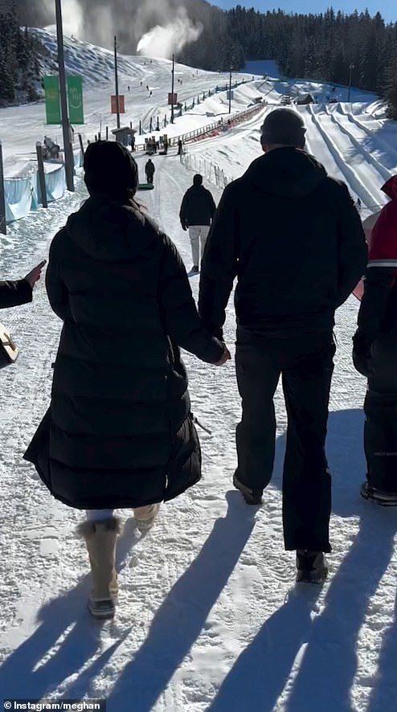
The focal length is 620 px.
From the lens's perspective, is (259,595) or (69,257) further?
(259,595)

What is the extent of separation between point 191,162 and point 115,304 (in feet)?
109

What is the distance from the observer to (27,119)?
220 feet

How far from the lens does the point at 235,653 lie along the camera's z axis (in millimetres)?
2303

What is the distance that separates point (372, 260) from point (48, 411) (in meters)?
1.56

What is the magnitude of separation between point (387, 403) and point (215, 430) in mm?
1377

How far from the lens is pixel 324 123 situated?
207ft

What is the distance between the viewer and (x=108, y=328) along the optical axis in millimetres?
2229

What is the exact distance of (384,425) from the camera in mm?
3129

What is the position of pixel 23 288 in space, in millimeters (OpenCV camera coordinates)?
(-813, -312, 2904)

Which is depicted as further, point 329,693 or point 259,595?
point 259,595

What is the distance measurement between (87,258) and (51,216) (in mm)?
13531

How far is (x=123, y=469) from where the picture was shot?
2.33 metres

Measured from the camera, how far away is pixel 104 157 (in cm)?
219

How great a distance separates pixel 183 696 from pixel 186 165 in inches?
1215

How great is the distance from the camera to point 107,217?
85.4 inches

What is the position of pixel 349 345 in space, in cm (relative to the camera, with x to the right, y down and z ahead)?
(147, -11, 609)

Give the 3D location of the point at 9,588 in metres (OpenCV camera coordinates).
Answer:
(-0.81, 0.99, 2.66)

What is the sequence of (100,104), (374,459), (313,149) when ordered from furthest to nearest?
(100,104), (313,149), (374,459)

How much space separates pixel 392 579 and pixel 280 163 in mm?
1804

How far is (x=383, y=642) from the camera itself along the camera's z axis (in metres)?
2.35

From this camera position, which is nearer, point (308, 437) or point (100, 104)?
point (308, 437)

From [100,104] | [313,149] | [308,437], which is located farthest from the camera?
[100,104]
